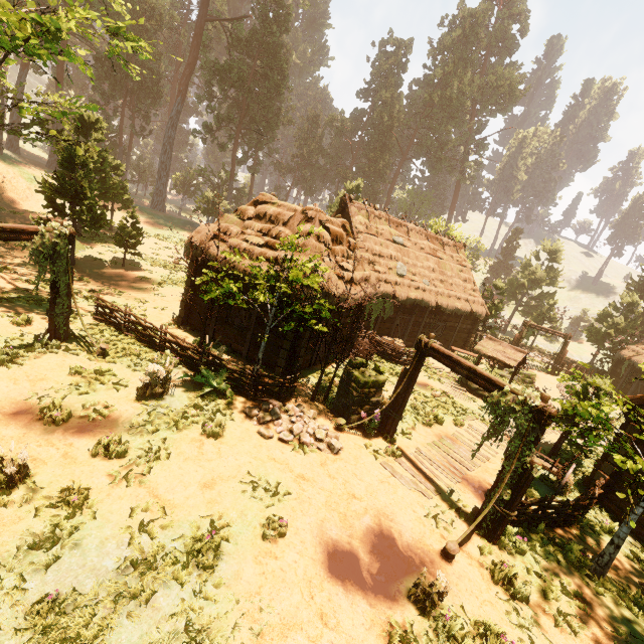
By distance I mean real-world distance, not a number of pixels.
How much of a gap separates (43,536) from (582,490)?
1465 centimetres

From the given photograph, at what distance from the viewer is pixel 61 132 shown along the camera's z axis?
2281 centimetres

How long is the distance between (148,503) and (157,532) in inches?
26.1

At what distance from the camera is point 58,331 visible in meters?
10.3

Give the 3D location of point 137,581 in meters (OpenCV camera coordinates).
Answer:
(-2.75, 3.85, 4.79)

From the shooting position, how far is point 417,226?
905 inches

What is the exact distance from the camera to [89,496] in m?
5.81

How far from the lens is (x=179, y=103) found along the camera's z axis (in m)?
39.6

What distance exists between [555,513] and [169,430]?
10.3m

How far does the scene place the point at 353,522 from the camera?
23.1ft

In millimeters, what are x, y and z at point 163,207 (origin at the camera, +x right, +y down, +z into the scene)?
(-20656, -14886, 41969)

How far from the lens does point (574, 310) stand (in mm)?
70938

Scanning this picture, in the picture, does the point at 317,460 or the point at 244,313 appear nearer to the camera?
the point at 317,460

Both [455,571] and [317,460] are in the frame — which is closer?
[455,571]

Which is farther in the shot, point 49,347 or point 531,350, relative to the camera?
point 531,350

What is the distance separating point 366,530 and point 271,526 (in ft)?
7.09

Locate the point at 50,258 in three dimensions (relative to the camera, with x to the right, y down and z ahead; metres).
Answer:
(-7.74, -1.82, 9.19)

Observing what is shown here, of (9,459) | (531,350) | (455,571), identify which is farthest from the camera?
(531,350)

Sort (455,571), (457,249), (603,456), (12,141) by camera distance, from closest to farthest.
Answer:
(455,571) → (603,456) → (457,249) → (12,141)

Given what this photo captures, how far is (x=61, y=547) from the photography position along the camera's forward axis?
4887 millimetres

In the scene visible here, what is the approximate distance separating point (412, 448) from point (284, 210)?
10165 mm

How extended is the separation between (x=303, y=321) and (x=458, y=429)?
7.48 m

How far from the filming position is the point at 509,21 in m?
54.0
